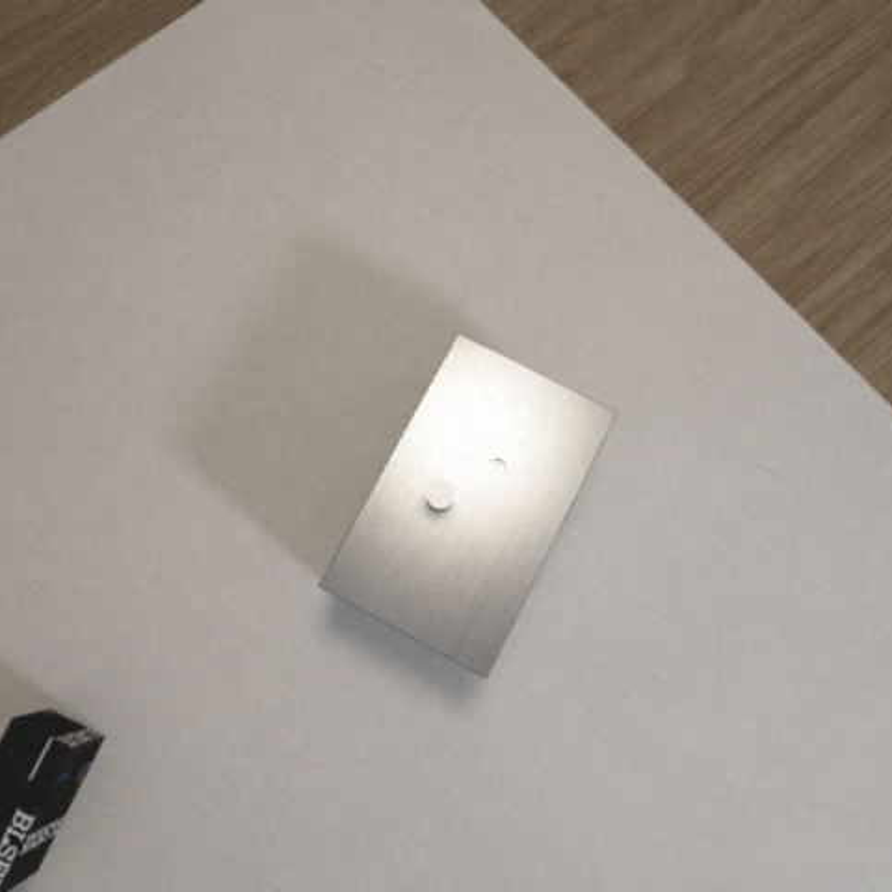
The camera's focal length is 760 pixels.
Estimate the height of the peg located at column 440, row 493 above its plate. approximately 1 cm
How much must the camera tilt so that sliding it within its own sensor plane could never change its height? approximately 13°
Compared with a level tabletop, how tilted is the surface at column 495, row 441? approximately 0°
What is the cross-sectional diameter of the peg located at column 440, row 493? approximately 1 cm
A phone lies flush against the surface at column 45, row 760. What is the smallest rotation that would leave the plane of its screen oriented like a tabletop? approximately 0°
